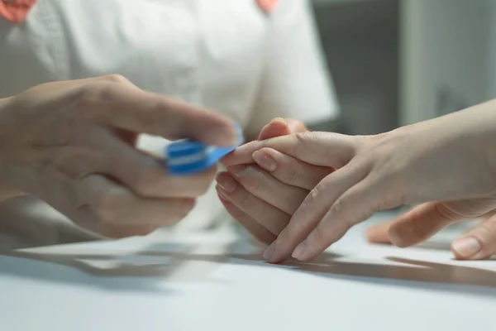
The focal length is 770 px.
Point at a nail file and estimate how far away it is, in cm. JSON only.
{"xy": [195, 155], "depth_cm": 41.1}
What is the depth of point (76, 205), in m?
0.438
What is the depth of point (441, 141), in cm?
41.3
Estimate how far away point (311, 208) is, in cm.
45.7
